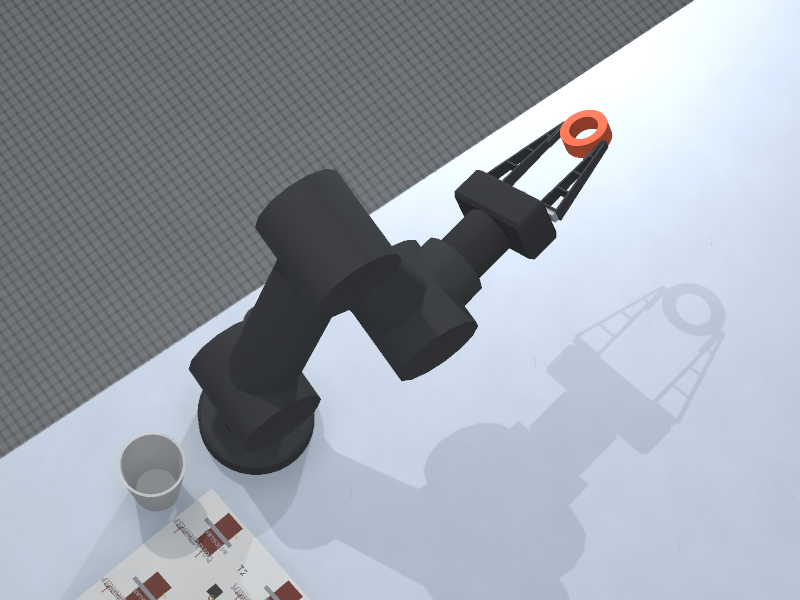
What's farther from the viewpoint: the surface at column 34, row 280 or the cup near column 152, row 469?
[A] the surface at column 34, row 280
[B] the cup near column 152, row 469
[A] the surface at column 34, row 280
Range to the surface at column 485, row 256?
[A] 4.83 metres
[B] 20.27 metres
[C] 2.36 metres
[D] 9.90 metres
[C] 2.36 metres
Now find how far the cup near column 152, row 469 is from the surface at column 693, row 426.
[A] 1.09 metres
[B] 3.43 metres
[C] 0.61 metres
[D] 1.93 metres
[C] 0.61 metres
